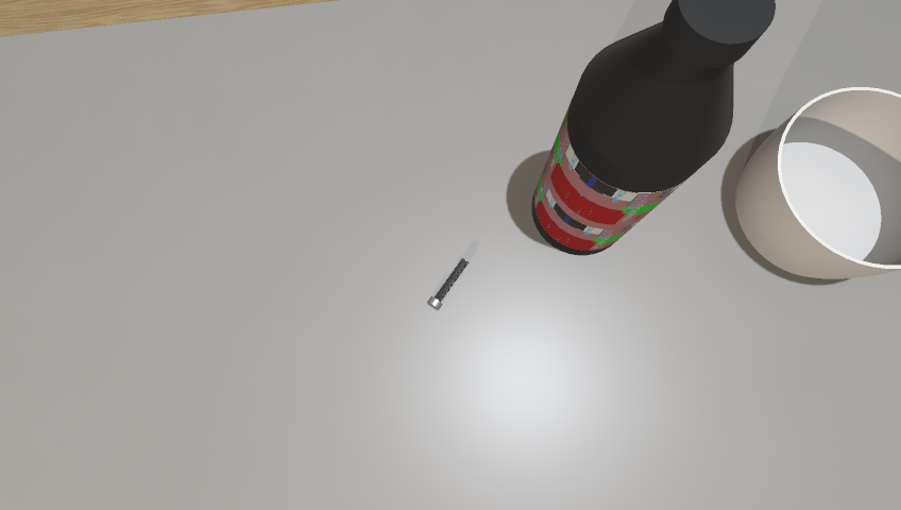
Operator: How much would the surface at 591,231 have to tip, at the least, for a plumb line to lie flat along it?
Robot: roughly 0°
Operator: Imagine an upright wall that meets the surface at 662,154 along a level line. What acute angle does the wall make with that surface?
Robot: roughly 26°
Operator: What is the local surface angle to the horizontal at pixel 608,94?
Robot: roughly 64°
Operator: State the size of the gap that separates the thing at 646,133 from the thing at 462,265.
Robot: roughly 2.1 inches
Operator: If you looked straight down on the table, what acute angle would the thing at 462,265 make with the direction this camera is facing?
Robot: roughly 39°
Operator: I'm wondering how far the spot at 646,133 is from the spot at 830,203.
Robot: roughly 9.6 inches
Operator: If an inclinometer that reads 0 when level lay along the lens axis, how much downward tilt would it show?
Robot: roughly 77°
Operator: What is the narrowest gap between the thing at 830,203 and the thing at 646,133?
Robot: roughly 2.7 inches
